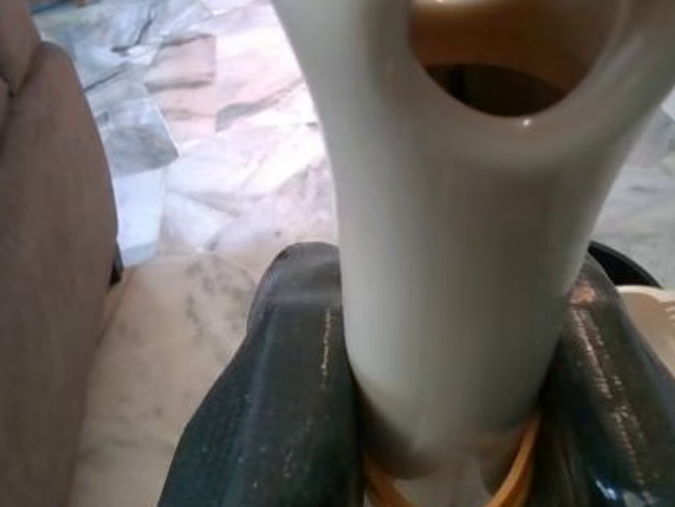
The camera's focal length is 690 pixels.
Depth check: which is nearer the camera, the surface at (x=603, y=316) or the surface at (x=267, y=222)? the surface at (x=603, y=316)
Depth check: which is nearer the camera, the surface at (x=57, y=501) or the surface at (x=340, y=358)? the surface at (x=340, y=358)
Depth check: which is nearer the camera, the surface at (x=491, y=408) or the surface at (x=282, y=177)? the surface at (x=491, y=408)
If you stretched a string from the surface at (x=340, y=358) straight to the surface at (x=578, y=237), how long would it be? roughly 26 mm
